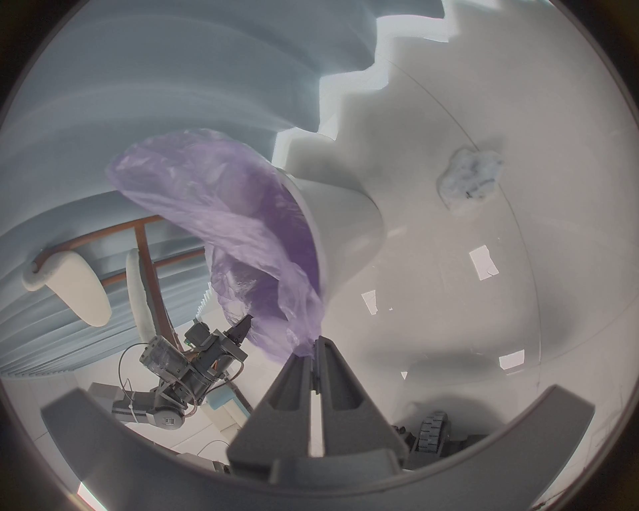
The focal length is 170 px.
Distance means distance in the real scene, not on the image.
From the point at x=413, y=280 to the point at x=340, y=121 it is thirty-nine centimetres.
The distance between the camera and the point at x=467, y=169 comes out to nineteen centimetres.
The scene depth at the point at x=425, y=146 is twenty-five centimetres.
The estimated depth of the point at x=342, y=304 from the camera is forty-six centimetres.
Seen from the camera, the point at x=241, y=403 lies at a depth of two hundred fifteen centimetres.
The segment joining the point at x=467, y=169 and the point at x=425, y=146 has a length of ten centimetres.
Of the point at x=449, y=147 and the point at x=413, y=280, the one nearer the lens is the point at x=449, y=147.
